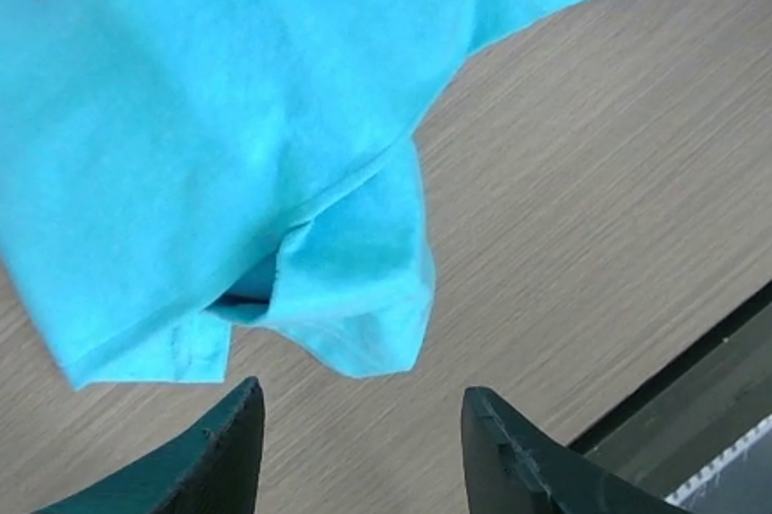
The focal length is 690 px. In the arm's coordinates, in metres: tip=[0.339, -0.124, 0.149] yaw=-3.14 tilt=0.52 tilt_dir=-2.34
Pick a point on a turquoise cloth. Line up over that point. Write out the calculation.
Turquoise cloth: pixel (173, 86)
Spot straight below the gripper: (255, 222)
Gap right in the image ~ -0.020 m
Gap up in the image ~ 0.045 m
Image right, in the arm's axes = (cos(yaw), sin(yaw)) = (cos(-3.14), sin(-3.14)) = (-1.000, -0.002)
Image up, in the arm's axes = (-sin(yaw), cos(yaw)) = (0.002, -1.000)
Move = gap right * image right + gap up * image up = -0.020 * (-1.000, -0.002) + 0.045 * (0.002, -1.000) = (0.020, -0.045) m
Target = tip + move = (0.339, -0.124) + (0.020, -0.045) = (0.359, -0.169) m
Length of the move = sqrt(0.020**2 + (-0.045)**2) = 0.049 m
Lined up already (within 0.02 m)? 0.049 >= 0.02, so no
